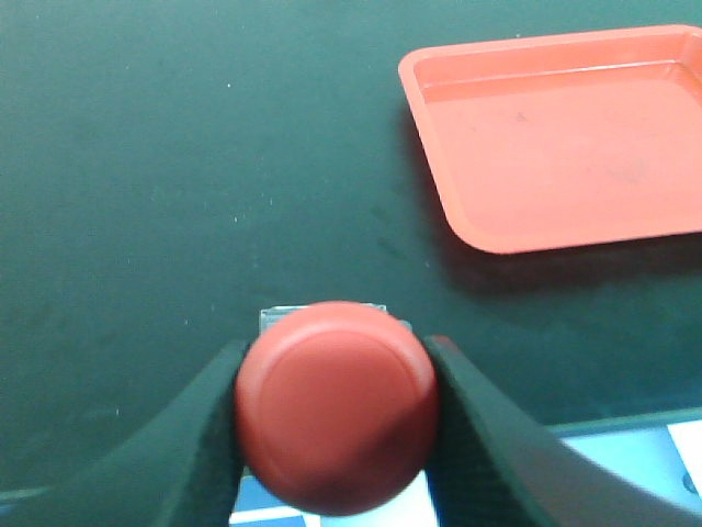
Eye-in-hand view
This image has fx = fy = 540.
Judging by eye, the point at column 415, row 166 is 48.6 centimeters from the camera.
Judging by eye, the point at column 536, row 473 is 6.9 centimeters from the camera.
Judging by eye, the point at column 428, row 447 is 10.2 centimeters from the camera.
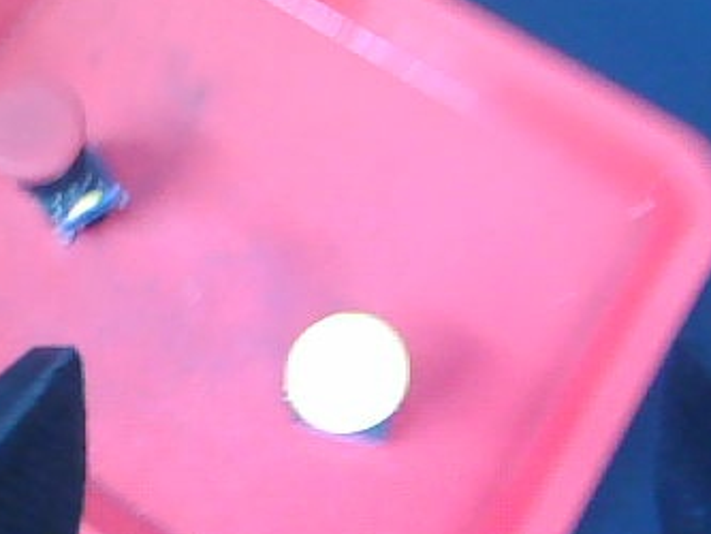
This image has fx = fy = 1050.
Judging by eye, the point at column 485, row 28 is 43.6 centimeters from the camera.
Judging by eye, the point at column 543, row 338 is 43.4 centimeters from the camera.
Judging by eye, the point at column 314, row 139 is 45.4 centimeters from the camera.
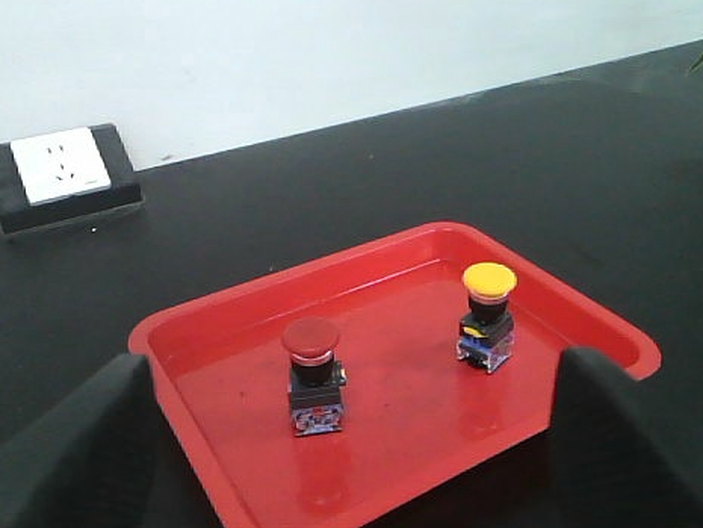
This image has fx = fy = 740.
Judging by eye, the point at column 342, row 257 is 66.4 centimeters from the camera.
Judging by eye, the point at column 606, row 509 is 10.3 centimeters from the camera.
Judging by eye, the point at column 11, row 385 is 58.3 centimeters from the camera.
